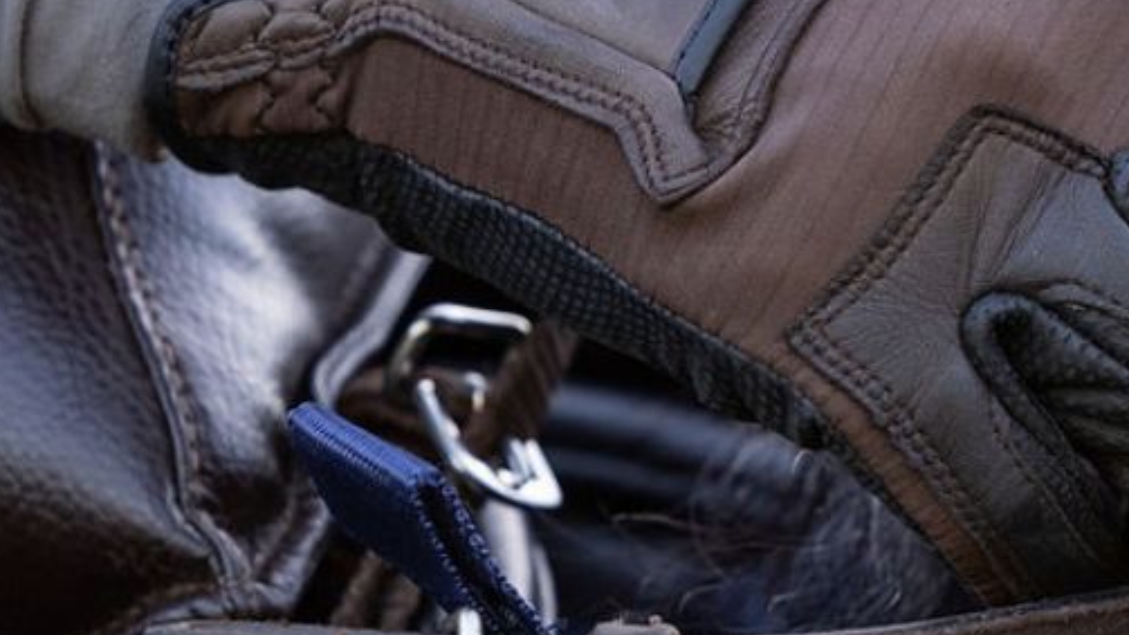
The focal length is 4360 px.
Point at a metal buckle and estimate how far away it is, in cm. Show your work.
Pixel: (463, 405)
Opposite edges: (420, 313), (524, 510)
Span in the image = sqrt((524 - 420)^2 + (510 - 313)^2) = 223 px
Real span: about 3.4 cm
Depth = focal length * real span / span in the image = 4360 * 3.4 / 223 = 66.5 cm
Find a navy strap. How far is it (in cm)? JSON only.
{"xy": [411, 521], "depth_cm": 61.2}
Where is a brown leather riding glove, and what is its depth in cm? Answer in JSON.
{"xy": [813, 115], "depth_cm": 60.5}
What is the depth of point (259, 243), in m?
0.69
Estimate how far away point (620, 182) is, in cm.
61.6
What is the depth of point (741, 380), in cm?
62.2
